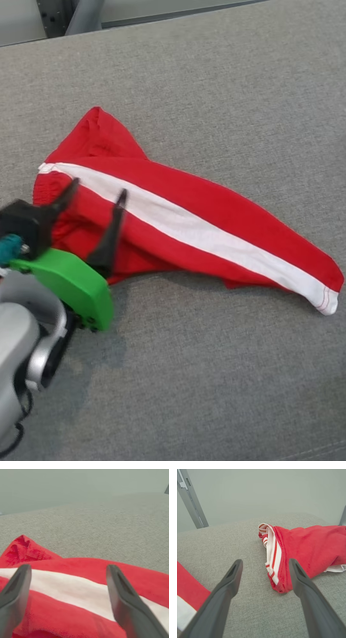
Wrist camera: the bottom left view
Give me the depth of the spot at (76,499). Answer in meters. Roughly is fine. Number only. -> 0.77
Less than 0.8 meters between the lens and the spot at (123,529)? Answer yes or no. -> Yes.
